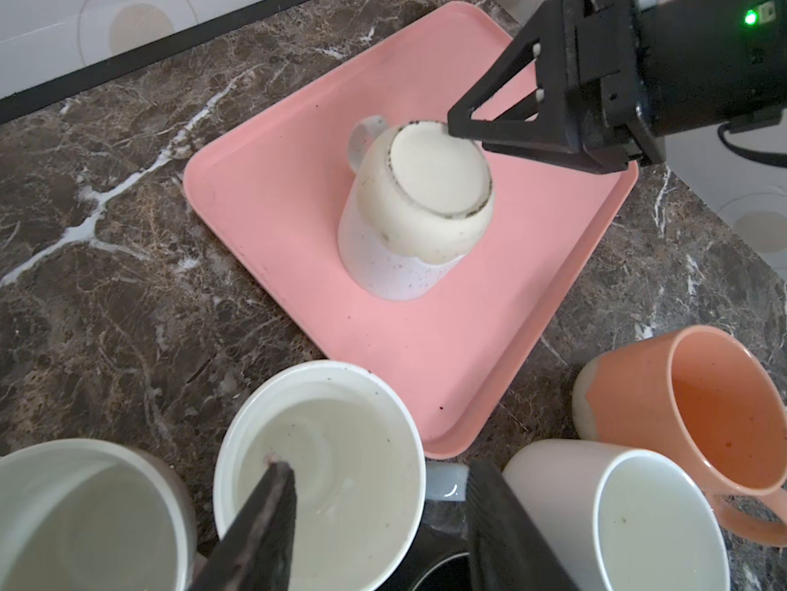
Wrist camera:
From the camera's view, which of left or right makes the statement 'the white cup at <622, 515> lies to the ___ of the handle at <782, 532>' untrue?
right

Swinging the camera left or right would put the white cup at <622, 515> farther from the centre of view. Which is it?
left

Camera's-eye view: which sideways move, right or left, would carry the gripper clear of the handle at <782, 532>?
left

